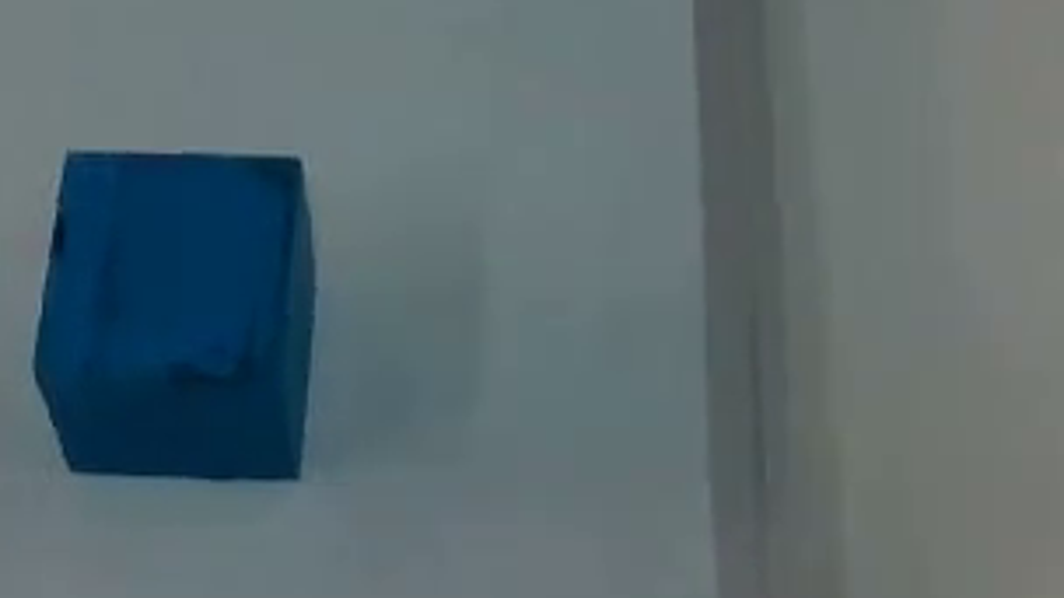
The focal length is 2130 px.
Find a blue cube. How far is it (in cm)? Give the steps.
Position in the image: (173, 309)
Edge pixels: (171, 476), (178, 154)
Apparent size = √((178 - 171)² + (476 - 154)²) = 322 px
Physical size ≈ 6.8 cm
Depth = focal length · physical size / apparent size = 2130 · 6.8 / 322 = 45.0 cm
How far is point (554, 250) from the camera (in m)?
0.47
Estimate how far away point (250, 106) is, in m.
0.50
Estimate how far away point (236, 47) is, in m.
0.51
